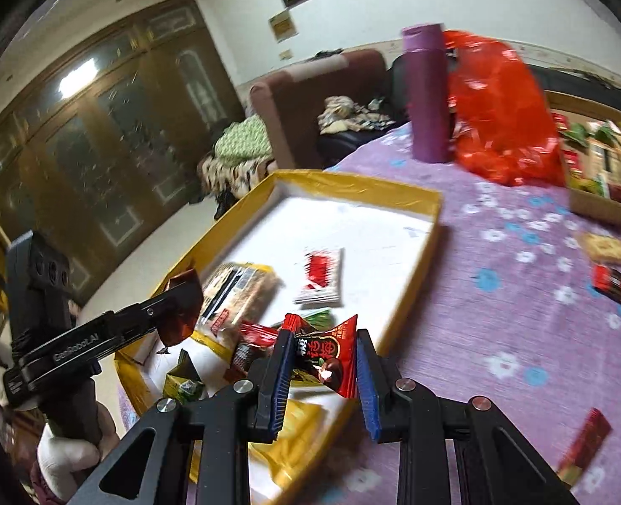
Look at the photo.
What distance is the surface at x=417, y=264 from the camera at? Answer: Approx. 18.0 centimetres
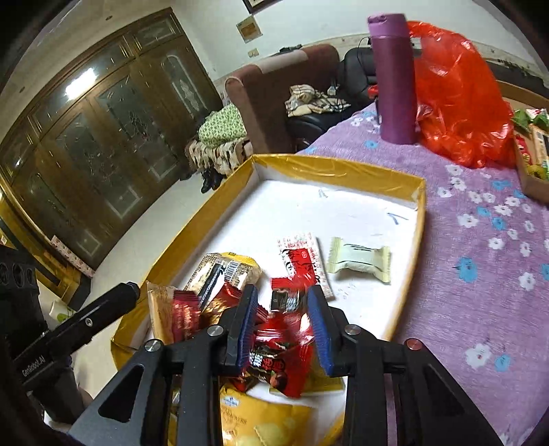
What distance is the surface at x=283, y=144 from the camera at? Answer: Approx. 128.1 centimetres
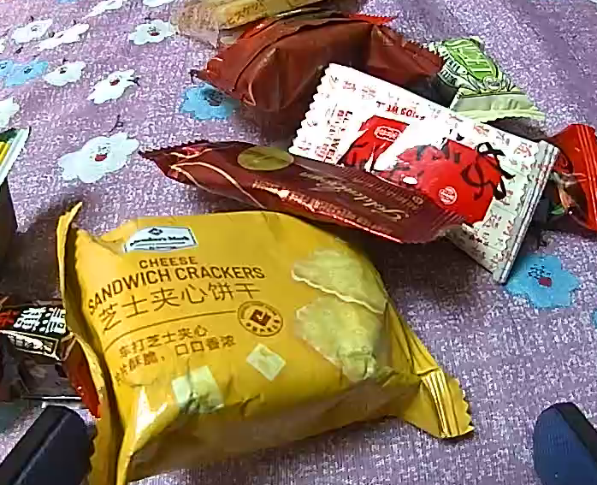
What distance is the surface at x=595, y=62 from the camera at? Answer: Approx. 19.5 centimetres
